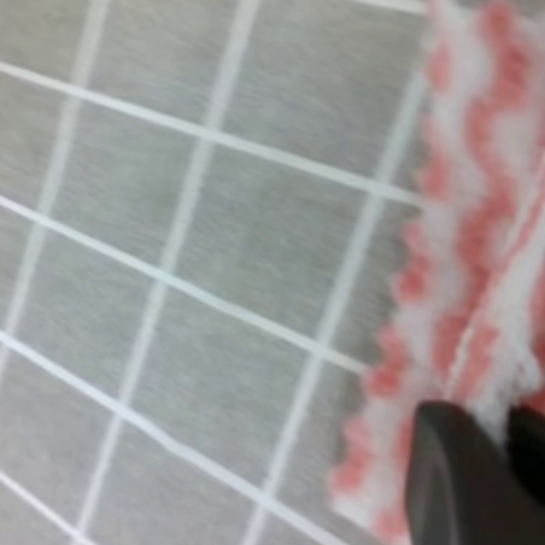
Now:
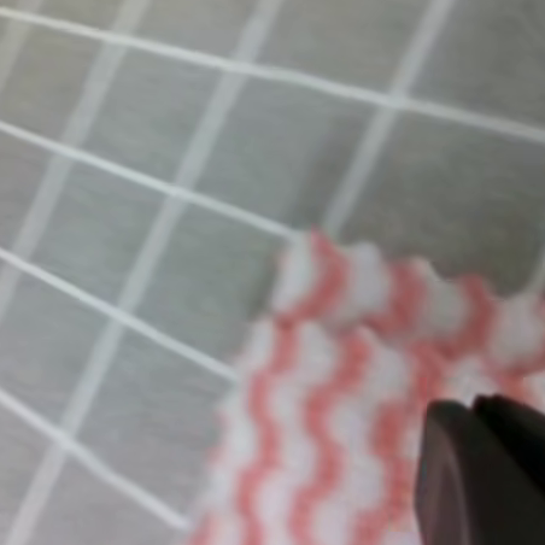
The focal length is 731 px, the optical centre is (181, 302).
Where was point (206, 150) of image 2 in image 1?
out of view
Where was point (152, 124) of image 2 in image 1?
out of view
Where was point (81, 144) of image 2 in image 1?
out of view
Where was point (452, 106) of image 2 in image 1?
out of view
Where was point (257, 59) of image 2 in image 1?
out of view
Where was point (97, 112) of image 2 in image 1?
out of view
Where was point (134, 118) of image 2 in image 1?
out of view
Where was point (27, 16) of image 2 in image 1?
out of view
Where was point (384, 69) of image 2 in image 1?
out of view
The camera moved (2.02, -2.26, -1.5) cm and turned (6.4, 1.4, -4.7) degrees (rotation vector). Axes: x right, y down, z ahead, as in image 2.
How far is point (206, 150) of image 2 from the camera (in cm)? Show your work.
In image 1: out of view, so can't triangulate
Estimated depth ≈ 24.1 cm
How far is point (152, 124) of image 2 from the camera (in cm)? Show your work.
In image 1: out of view, so can't triangulate
Estimated depth ≈ 25.7 cm
